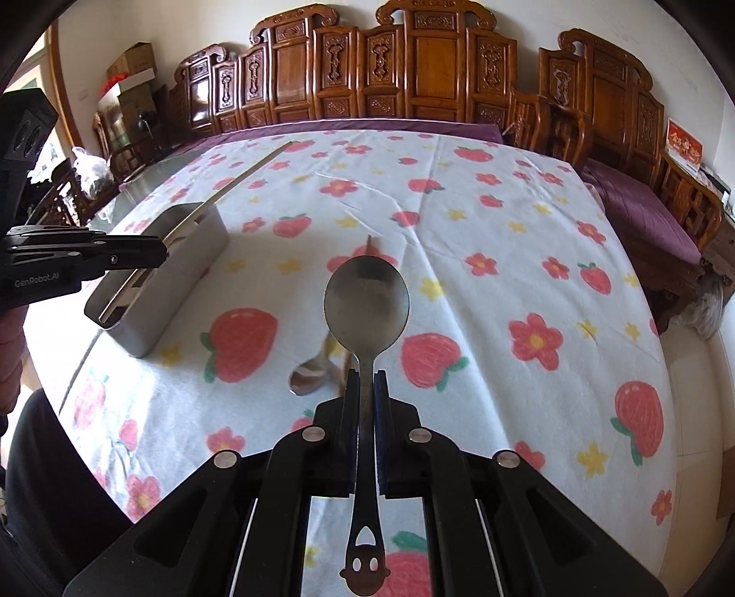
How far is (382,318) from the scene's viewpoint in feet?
0.453

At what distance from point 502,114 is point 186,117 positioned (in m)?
1.887

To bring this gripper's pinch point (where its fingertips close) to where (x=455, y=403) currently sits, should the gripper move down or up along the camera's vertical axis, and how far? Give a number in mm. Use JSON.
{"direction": "down", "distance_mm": 31}

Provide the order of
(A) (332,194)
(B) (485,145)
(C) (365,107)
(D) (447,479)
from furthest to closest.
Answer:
(C) (365,107) → (B) (485,145) → (A) (332,194) → (D) (447,479)

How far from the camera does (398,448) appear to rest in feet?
0.252

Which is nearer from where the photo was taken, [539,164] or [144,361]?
[144,361]

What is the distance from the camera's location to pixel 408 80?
91.5 cm

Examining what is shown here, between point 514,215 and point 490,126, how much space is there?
90.5cm

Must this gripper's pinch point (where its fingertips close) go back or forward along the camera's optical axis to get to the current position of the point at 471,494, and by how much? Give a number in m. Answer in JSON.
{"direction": "back", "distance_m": 0.075}

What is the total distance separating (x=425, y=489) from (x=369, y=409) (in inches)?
1.82

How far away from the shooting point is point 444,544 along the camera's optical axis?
1.60 inches

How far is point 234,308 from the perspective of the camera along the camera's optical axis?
263 mm

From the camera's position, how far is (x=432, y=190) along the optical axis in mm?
375

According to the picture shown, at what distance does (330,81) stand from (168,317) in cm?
131.8

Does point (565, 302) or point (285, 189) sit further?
point (285, 189)

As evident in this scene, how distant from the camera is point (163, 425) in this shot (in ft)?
0.611

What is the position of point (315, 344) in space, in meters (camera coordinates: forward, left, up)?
(0.230, 0.042, -0.029)

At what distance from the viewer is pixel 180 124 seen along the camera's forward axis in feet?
4.311

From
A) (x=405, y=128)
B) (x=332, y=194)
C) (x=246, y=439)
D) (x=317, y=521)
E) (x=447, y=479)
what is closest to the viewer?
(x=447, y=479)

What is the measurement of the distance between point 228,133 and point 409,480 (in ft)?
5.788

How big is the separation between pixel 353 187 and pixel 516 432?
14.62 inches

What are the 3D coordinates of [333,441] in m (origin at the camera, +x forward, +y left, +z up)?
(0.079, 0.010, -0.040)

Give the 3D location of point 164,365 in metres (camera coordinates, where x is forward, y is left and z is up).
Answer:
(0.225, 0.199, -0.055)

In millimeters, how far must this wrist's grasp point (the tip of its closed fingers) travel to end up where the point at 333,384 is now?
84

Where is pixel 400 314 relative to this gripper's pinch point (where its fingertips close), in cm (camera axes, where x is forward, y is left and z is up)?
(1.0, -1.6, 3.4)

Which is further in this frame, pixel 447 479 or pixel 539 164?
pixel 539 164

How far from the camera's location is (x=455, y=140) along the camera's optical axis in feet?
1.713
